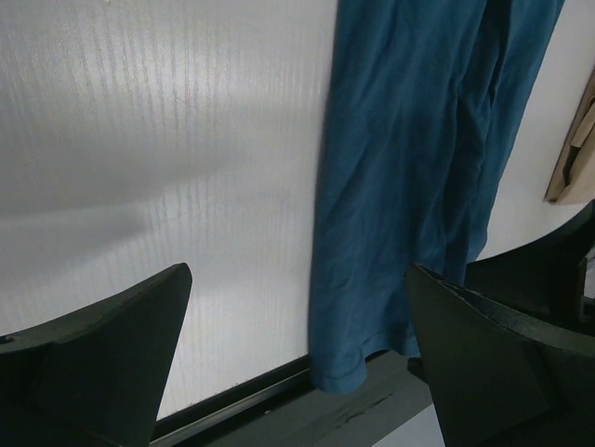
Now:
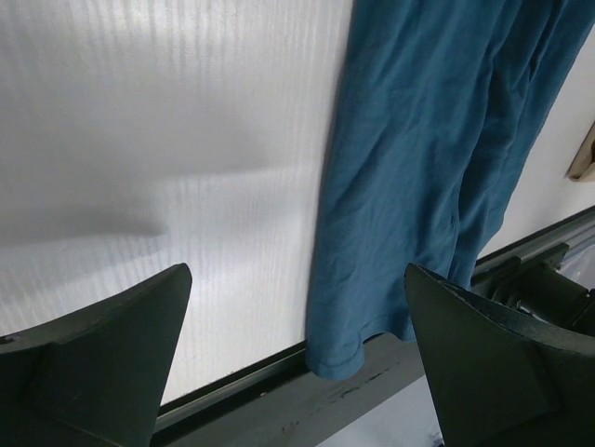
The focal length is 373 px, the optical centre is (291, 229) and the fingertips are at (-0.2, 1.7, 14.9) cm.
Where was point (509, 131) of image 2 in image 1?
[479, 149]
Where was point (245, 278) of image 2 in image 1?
[246, 286]
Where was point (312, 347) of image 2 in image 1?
[316, 358]
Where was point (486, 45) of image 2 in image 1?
[449, 76]
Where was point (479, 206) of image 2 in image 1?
[461, 219]
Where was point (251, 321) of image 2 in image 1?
[254, 330]
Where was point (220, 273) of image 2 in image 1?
[220, 278]
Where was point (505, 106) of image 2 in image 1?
[472, 128]
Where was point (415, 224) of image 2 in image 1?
[404, 240]
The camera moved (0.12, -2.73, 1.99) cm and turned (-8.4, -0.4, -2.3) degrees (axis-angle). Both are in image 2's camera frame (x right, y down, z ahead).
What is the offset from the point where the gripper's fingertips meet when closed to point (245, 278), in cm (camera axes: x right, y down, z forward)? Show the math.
Match in image 1: (246, 286)
Lens distortion: small
Without the rotation = (246, 286) rotated by (8.4, 0.4, 2.3) degrees = (248, 229)
Disparity in y = 229 - 278 = -49 px
Pixels from centre = 229 - 229 = 0 px
Depth = (focal length * move down - pixels from centre * move ahead) / disparity = (373 * (-2.73) - 0 * 1.99) / (-49) = (-1018.29 - 0) / (-49) = -1018.29 / (-49) = 20.8 cm
Right of the camera = (x - centre x) * depth / focal length = (245 - 291) * 20.8 / 373 = -2.6 cm
Down from the camera = (y - centre y) * depth / focal length = (278 - 229) * 20.8 / 373 = 2.7 cm
From the fingertips = (right, down, depth) - fingertips = (-2.6, 2.7, 20.8) - (-0.2, 1.7, 14.9) = (-2.4, 1.0, 5.9) cm
Between the fingers? no
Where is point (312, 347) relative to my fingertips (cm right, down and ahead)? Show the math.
Match in image 1: (316, 358)
Lens distortion: small
Without the rotation = (316, 358) rotated by (8.4, 0.4, 2.3) degrees = (314, 300)
Disparity in y = 300 - 347 = -47 px
Pixels from centre = 300 - 229 = 71 px
Depth = (focal length * move down - pixels from centre * move ahead) / disparity = (373 * (-2.73) - 71 * 1.99) / (-47) = (-1018.29 - 141.29) / (-47) = -1159.58 / (-47) = 24.7 cm
Right of the camera = (x - centre x) * depth / focal length = (312 - 291) * 24.7 / 373 = 1.4 cm
Down from the camera = (y - centre y) * depth / focal length = (347 - 229) * 24.7 / 373 = 7.8 cm
From the fingertips = (right, down, depth) - fingertips = (1.4, 7.8, 24.7) - (-0.2, 1.7, 14.9) = (1.6, 6.1, 9.8) cm
Between the fingers? no
